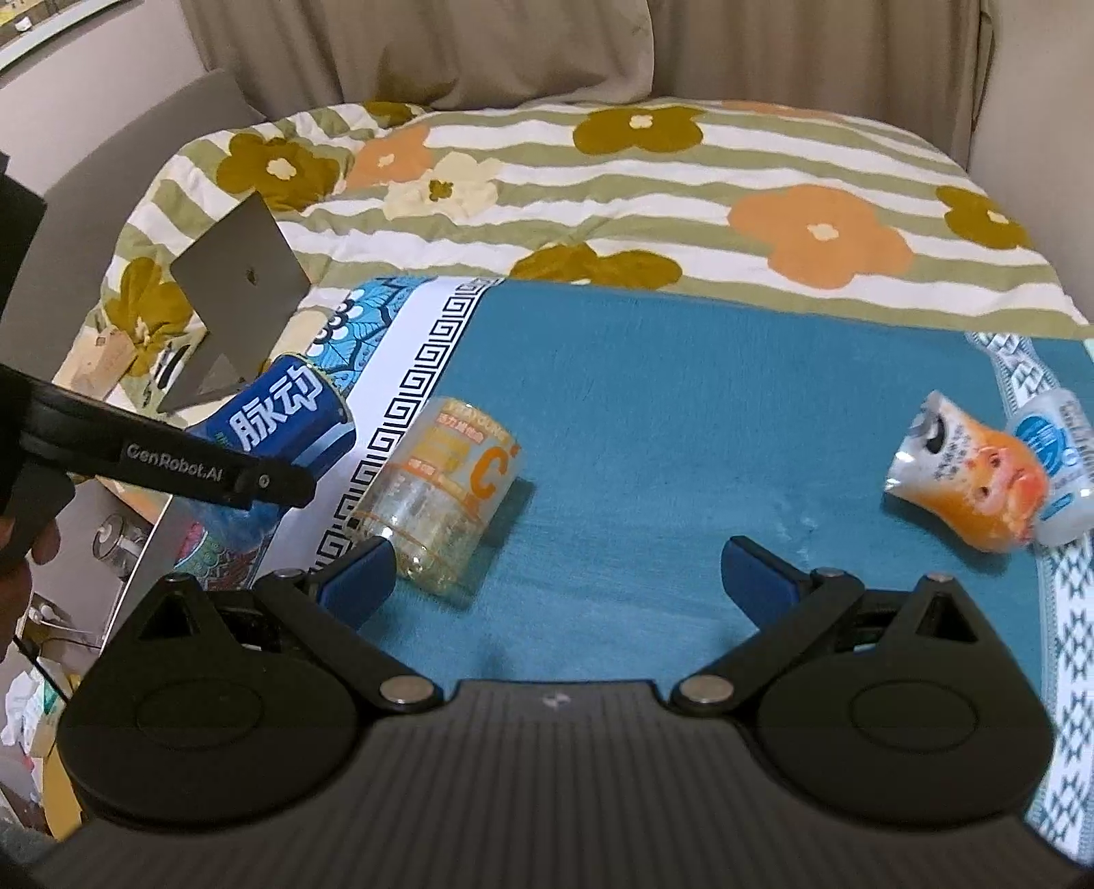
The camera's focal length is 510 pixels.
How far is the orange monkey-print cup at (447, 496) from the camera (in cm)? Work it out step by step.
True size ≈ 5.5 cm
Endpoints: (387, 461), (489, 521)
Size in pixels = sqrt((489 - 387)^2 + (521 - 461)^2) = 118 px
Depth = focal length * true size / size in pixels = 510 * 5.5 / 118 = 23.8 cm
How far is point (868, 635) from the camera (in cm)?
7.5
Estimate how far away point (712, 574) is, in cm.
23.0
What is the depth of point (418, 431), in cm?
23.4
